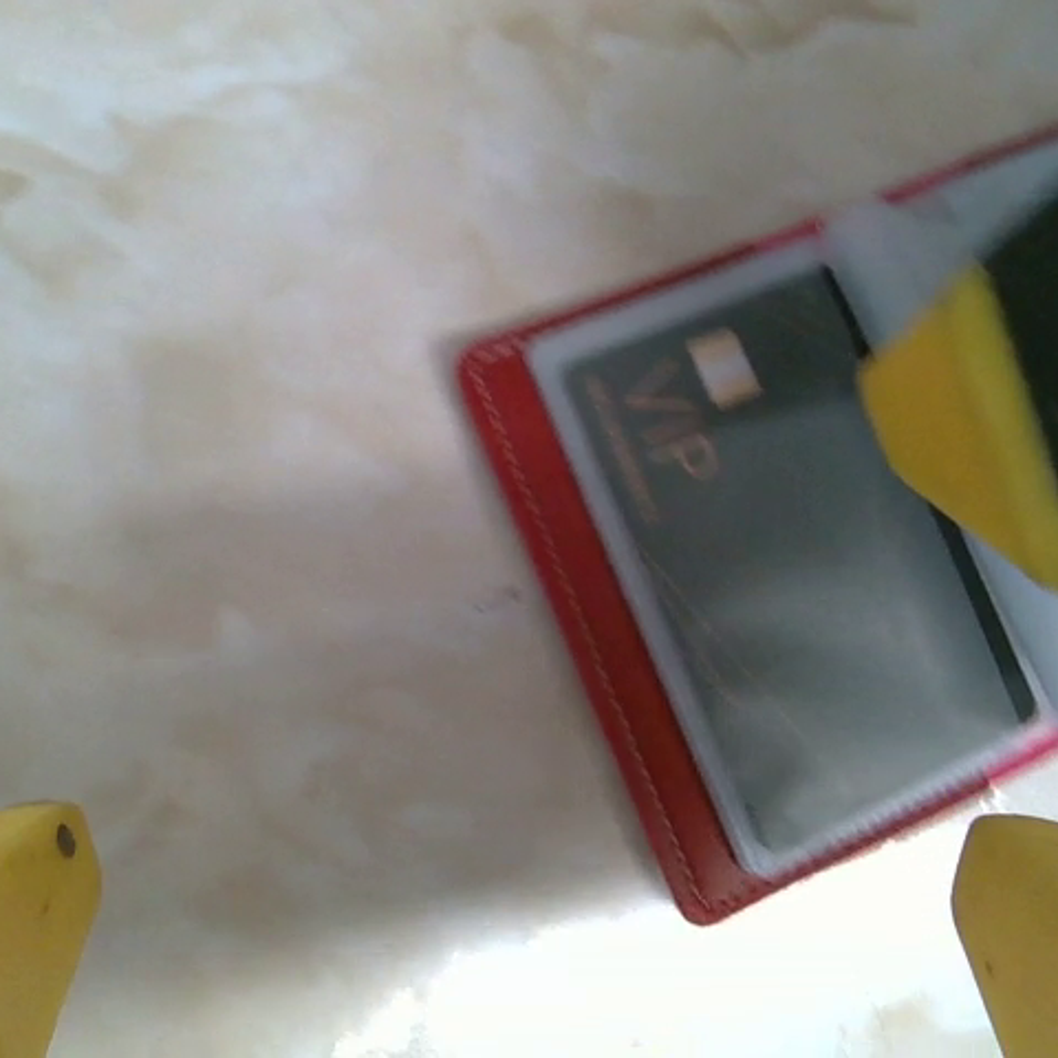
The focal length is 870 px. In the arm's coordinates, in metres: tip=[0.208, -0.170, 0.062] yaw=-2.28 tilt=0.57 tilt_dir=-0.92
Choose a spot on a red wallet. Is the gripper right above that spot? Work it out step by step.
Red wallet: pixel (589, 662)
Spot straight below the gripper: (483, 772)
Offset right in the picture ~ 0.017 m
Offset up in the picture ~ 0.019 m
Picture right, in the arm's axes = (cos(yaw), sin(yaw)) = (cos(-2.28), sin(-2.28)) = (-0.651, -0.759)
Picture up, in the arm's axes = (-sin(yaw), cos(yaw)) = (0.759, -0.651)
Move = offset right * picture right + offset up * picture up = 0.017 * (-0.651, -0.759) + 0.019 * (0.759, -0.651) = (0.003, -0.025) m
Target = tip + move = (0.208, -0.170) + (0.003, -0.025) = (0.211, -0.195) m
Length of the move = sqrt(0.003**2 + (-0.025)**2) = 0.025 m
Lined up (within 0.02 m)? 0.025 >= 0.02, so no
